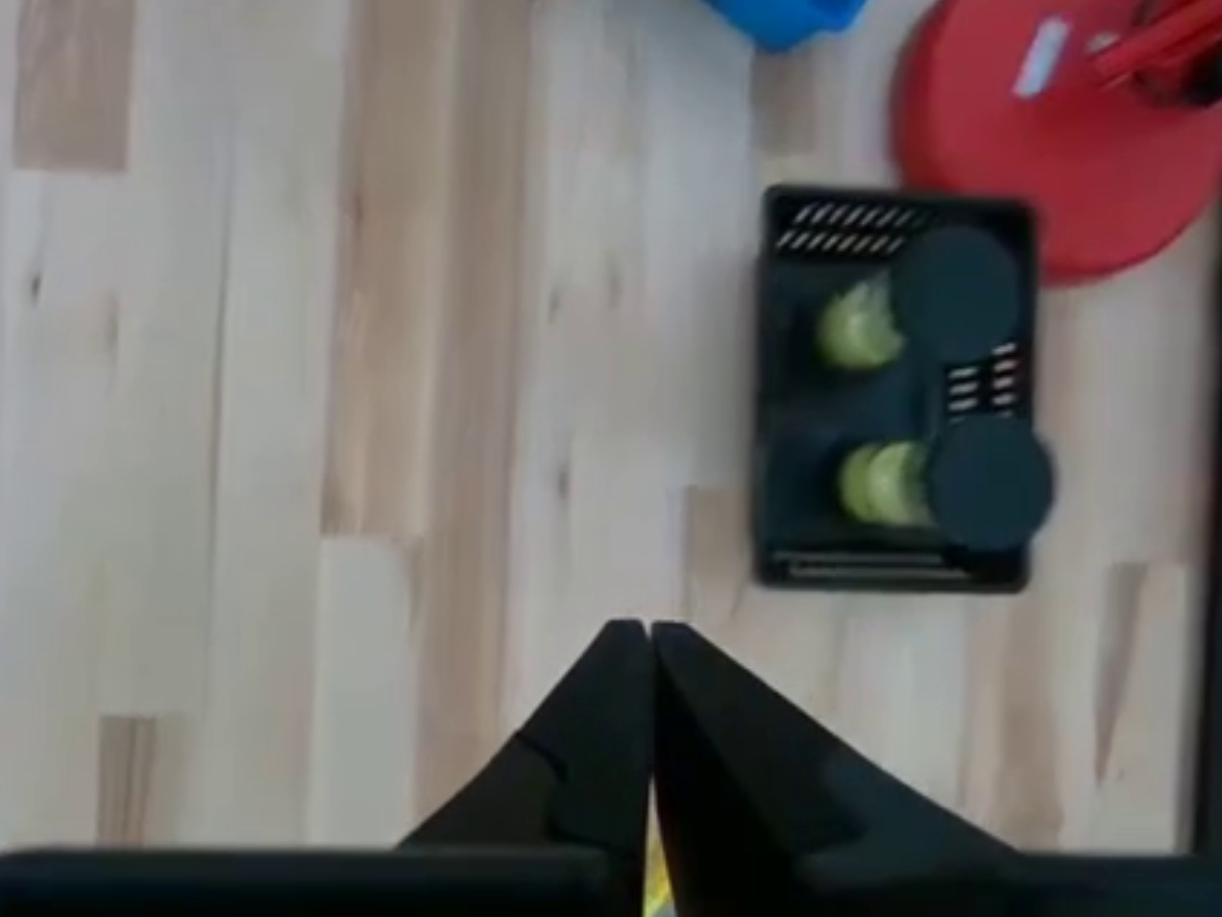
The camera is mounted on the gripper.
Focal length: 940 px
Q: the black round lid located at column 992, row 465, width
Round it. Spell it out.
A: four centimetres
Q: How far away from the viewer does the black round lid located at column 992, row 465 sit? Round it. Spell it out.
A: thirty-two centimetres
